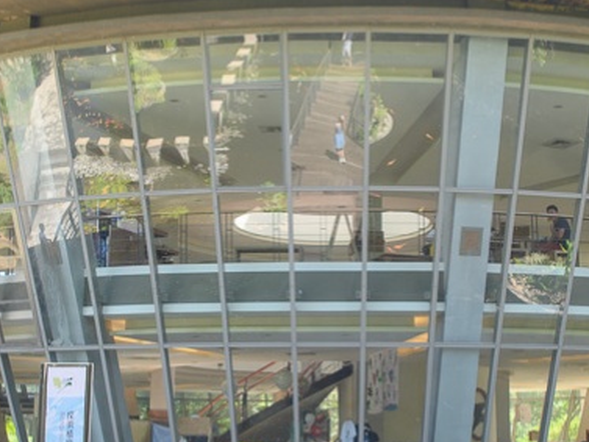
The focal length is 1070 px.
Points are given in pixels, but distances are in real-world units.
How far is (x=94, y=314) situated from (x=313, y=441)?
421 centimetres

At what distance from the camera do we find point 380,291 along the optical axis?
56.1 feet

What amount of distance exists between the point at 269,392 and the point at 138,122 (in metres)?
4.86

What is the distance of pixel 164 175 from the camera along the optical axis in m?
17.4

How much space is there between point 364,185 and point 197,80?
10.4 feet

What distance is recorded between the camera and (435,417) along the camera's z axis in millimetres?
17064

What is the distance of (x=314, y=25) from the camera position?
17014mm

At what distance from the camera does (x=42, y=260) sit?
1806 centimetres

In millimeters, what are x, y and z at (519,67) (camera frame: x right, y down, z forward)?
(3631, -2470, 17227)

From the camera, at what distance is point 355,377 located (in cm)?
1712

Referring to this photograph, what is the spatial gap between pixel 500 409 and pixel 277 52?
6.82 m

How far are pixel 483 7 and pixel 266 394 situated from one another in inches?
281

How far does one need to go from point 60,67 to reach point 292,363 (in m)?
6.21

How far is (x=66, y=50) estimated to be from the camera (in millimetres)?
17772

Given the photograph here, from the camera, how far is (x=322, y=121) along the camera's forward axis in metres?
17.0

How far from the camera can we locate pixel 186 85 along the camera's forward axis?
17.3m

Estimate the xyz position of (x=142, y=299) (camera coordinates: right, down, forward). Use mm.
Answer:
(-2493, 1286, 17634)

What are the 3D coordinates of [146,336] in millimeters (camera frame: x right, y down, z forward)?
(-2450, 1910, 17689)
